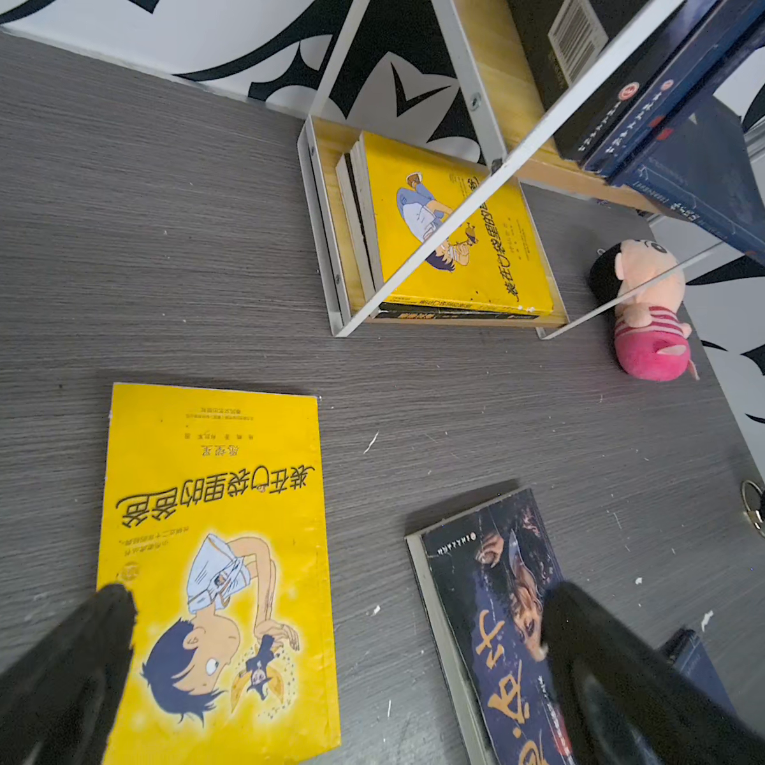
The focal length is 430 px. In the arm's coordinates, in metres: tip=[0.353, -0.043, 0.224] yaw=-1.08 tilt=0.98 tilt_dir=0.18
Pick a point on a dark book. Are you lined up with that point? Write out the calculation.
Dark book: pixel (495, 616)
Spot straight below the gripper: (193, 598)
Gap right in the image: about 0.233 m
Gap up in the image: about -0.016 m
Image right, in the arm's axes = (cos(yaw), sin(yaw)) = (cos(-1.08), sin(-1.08)) = (0.471, -0.882)
Image up, in the arm's axes = (-sin(yaw), cos(yaw)) = (0.882, 0.471)
Move = gap right * image right + gap up * image up = 0.233 * (0.471, -0.882) + (-0.016) * (0.882, 0.471) = (0.096, -0.213) m
Target = tip + move = (0.353, -0.043) + (0.096, -0.213) = (0.449, -0.256) m
Distance to move = sqrt(0.096^2 + (-0.213)^2) = 0.234 m
Lined up (within 0.02 m)? 0.234 >= 0.02, so no
